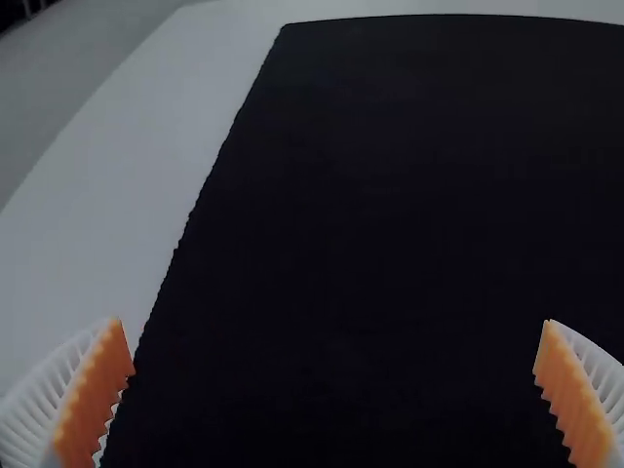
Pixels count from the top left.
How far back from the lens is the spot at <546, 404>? 23.0 centimetres
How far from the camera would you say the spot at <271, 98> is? 48.5 centimetres
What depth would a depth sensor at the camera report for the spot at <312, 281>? 31.0 centimetres
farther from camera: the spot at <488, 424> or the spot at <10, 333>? the spot at <10, 333>
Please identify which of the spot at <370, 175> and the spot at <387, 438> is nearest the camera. the spot at <387, 438>
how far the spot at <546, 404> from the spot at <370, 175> 20.8 centimetres
